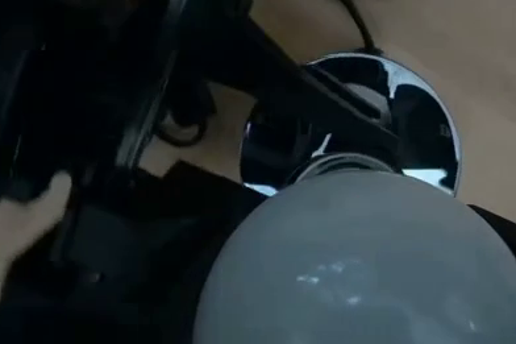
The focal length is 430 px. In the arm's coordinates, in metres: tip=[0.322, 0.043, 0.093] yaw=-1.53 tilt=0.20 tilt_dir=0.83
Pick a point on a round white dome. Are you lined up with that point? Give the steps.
Round white dome: pixel (366, 284)
Spot straight below the gripper: (350, 215)
Error right in the image ≈ 0.004 m
Error up in the image ≈ 0.007 m (as if seen from straight overhead; perspective puts the point's pixel below the landing spot)
Image right, in the arm's axes = (cos(yaw), sin(yaw)) = (cos(-1.53), sin(-1.53)) = (0.041, -0.999)
Image up, in the arm's axes = (-sin(yaw), cos(yaw)) = (0.999, 0.041)
Move = error right × image right + error up × image up = 0.004 × (0.041, -0.999) + 0.007 × (0.999, 0.041) = (0.007, -0.004) m
Goal = tip + move = (0.322, 0.043) + (0.007, -0.004) = (0.329, 0.039) m
Distance to move = √(0.007² + (-0.004)²) = 0.008 m
Lined up (within 0.02 m)? 0.008 < 0.02, so yes
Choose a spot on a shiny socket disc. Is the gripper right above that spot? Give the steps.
Shiny socket disc: pixel (431, 145)
Spot straight below the gripper: (350, 215)
Error right in the image ≈ 0.031 m
Error up in the image ≈ -0.001 m
Image right, in the arm's axes = (cos(yaw), sin(yaw)) = (cos(-1.53), sin(-1.53)) = (0.041, -0.999)
Image up, in the arm's axes = (-sin(yaw), cos(yaw)) = (0.999, 0.041)
Move = error right × image right + error up × image up = 0.031 × (0.041, -0.999) + (-0.001) × (0.999, 0.041) = (0.000, -0.031) m
Goal = tip + move = (0.322, 0.043) + (0.000, -0.031) = (0.322, 0.012) m
Distance to move = √(0.000² + (-0.031)²) = 0.031 m
Lined up (within 0.02 m)? 0.031 ≥ 0.02, so no
